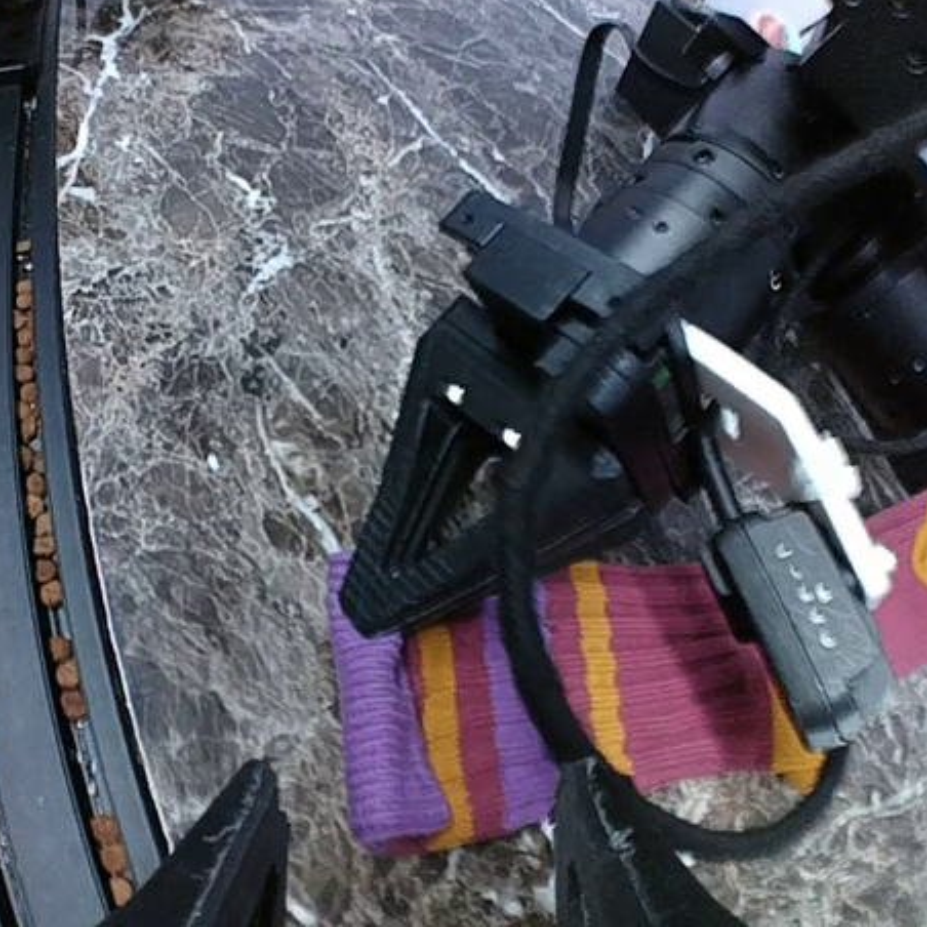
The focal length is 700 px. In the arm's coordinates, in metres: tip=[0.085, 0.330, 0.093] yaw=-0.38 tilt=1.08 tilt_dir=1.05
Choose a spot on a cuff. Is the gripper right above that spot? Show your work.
Cuff: at (390, 733)
Where the gripper would land: (352, 820)
Gap right in the picture ≈ 0.009 m
Gap up in the picture ≈ 0.022 m
Picture right, in the arm's axes = (cos(yaw), sin(yaw)) = (cos(-0.38), sin(-0.38)) = (0.929, -0.371)
Picture up, in the arm's axes = (-sin(yaw), cos(yaw)) = (0.371, 0.929)
Move = gap right * picture right + gap up * picture up = 0.009 * (0.929, -0.371) + 0.022 * (0.371, 0.929) = (0.017, 0.017) m
New position = tip + move = (0.085, 0.330) + (0.017, 0.017) = (0.102, 0.347) m
Distance to move = sqrt(0.017^2 + 0.017^2) = 0.024 m
Lined up (within 0.02 m)? 0.024 >= 0.02, so no
